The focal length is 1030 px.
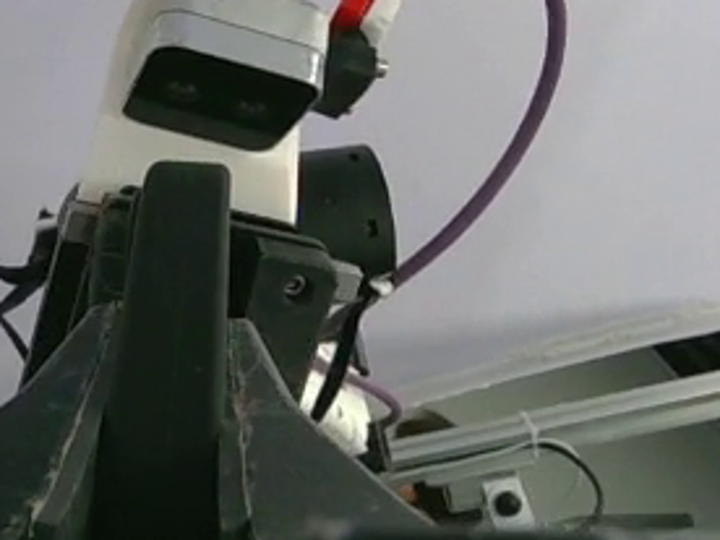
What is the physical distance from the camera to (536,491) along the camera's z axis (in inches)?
37.46

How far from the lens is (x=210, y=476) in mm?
92

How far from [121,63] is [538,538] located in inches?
9.34

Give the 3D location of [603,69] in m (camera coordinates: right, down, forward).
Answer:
(0.208, -0.175, 0.918)

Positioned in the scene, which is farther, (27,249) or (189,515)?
(27,249)

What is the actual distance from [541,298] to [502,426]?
0.140 metres

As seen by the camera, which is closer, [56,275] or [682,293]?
[56,275]

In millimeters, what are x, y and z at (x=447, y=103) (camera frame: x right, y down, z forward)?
(73, -144, 896)

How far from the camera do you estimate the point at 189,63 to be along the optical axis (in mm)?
233

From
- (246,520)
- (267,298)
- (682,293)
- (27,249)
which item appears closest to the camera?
(246,520)

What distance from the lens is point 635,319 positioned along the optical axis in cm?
104.7

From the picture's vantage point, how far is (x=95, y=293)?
9.45 inches

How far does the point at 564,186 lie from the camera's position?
0.962 m

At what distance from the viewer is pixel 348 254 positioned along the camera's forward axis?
349mm

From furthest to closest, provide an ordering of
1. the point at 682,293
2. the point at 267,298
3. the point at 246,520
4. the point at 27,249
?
the point at 682,293 → the point at 27,249 → the point at 267,298 → the point at 246,520

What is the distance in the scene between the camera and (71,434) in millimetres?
94

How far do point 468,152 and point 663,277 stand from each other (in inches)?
9.77

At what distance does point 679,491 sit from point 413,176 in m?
3.304

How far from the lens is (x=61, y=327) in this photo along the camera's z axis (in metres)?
0.261

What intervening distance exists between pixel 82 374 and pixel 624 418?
2.882 feet

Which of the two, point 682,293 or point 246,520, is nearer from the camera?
point 246,520

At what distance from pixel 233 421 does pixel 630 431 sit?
2.921ft

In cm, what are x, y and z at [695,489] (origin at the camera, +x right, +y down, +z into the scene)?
(118.4, 78.0, 392.5)
